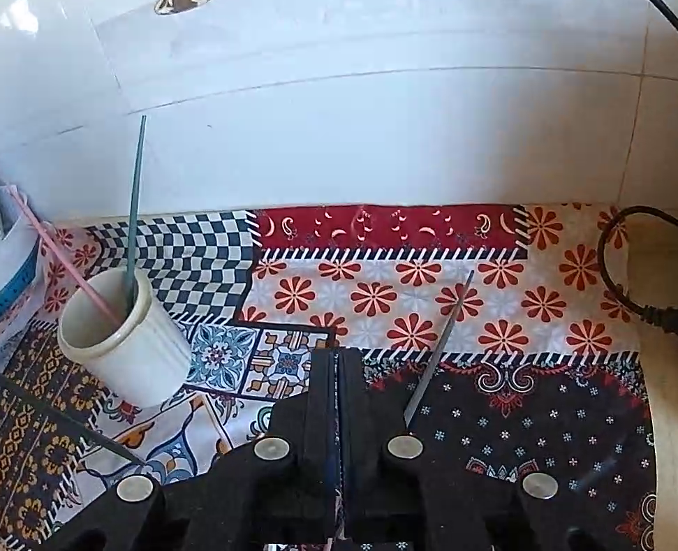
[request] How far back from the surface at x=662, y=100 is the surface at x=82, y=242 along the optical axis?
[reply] My estimate is 26.9 centimetres.
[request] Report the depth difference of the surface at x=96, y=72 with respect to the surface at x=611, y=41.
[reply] 10.1 centimetres farther.
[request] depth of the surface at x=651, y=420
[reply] The depth is 24.1 centimetres.
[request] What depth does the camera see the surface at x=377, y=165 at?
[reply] Close to 35.9 centimetres.
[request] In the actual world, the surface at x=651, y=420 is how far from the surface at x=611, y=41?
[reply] ~27.3 centimetres
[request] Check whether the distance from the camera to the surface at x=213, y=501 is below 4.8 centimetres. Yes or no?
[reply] No.
